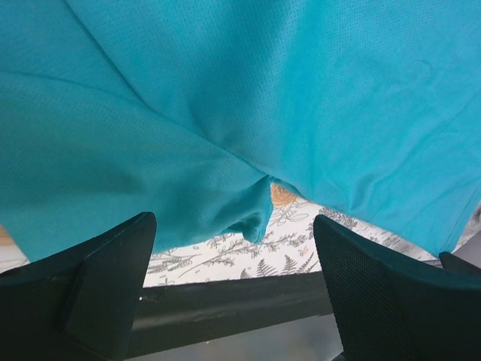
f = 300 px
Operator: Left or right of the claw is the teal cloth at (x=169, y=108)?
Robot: left
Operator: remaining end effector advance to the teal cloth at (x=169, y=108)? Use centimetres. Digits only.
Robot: 3
